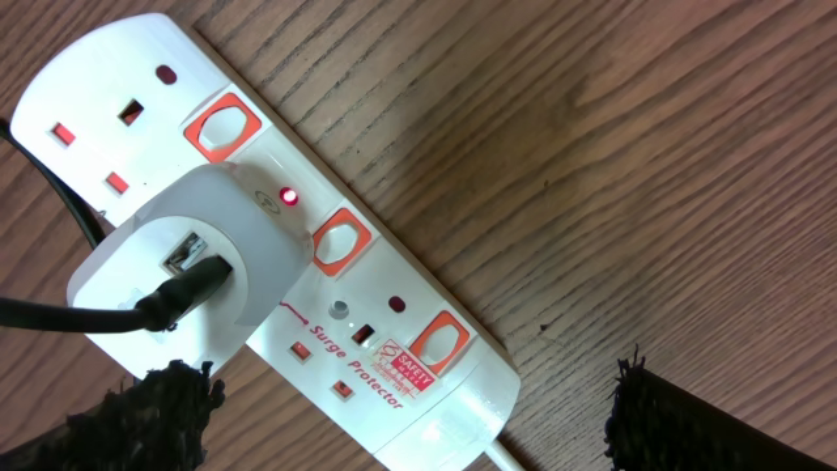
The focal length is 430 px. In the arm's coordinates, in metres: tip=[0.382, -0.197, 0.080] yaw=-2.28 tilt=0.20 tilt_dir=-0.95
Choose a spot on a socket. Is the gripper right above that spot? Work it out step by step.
Socket: pixel (394, 314)
Spot straight below the gripper: (407, 286)
Offset right in the picture ≈ -0.005 m
Offset up in the picture ≈ -0.010 m
Picture right, in the arm's axes = (cos(yaw), sin(yaw)) = (cos(-2.28), sin(-2.28)) = (-0.651, -0.759)
Picture up, in the arm's axes = (-sin(yaw), cos(yaw)) = (0.759, -0.651)
Move = offset right · picture right + offset up · picture up = -0.005 · (-0.651, -0.759) + (-0.010) · (0.759, -0.651) = (-0.004, 0.010) m
Target = tip + move = (0.382, -0.197) + (-0.004, 0.010) = (0.378, -0.187) m
Length of the move = √((-0.004)² + 0.010²) = 0.011 m
Lined up (within 0.02 m)? 0.011 < 0.02, so yes
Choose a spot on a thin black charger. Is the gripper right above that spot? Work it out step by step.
Thin black charger: pixel (92, 314)
Spot straight below the gripper: (407, 286)
Offset right in the picture ≈ -0.062 m
Offset up in the picture ≈ 0.022 m (as if seen from straight overhead; perspective puts the point's pixel below the landing spot)
Picture right, in the arm's axes = (cos(yaw), sin(yaw)) = (cos(-2.28), sin(-2.28)) = (-0.651, -0.759)
Picture up, in the arm's axes = (-sin(yaw), cos(yaw)) = (0.759, -0.651)
Move = offset right · picture right + offset up · picture up = -0.062 · (-0.651, -0.759) + 0.022 · (0.759, -0.651) = (0.057, 0.033) m
Target = tip + move = (0.382, -0.197) + (0.057, 0.033) = (0.439, -0.164) m
Length of the move = √(0.057² + 0.033²) = 0.066 m
Lined up (within 0.02 m)? 0.066 ≥ 0.02, so no
